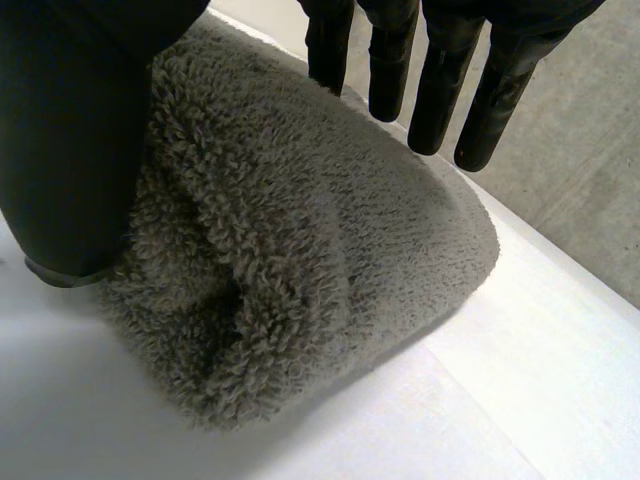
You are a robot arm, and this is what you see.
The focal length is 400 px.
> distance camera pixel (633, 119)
~21.4 inches
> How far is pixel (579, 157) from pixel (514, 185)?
~3.8 inches
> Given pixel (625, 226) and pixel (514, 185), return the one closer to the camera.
Pixel (625, 226)
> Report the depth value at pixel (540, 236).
~23.5 inches
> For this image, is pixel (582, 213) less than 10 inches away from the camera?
No
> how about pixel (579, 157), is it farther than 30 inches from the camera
No
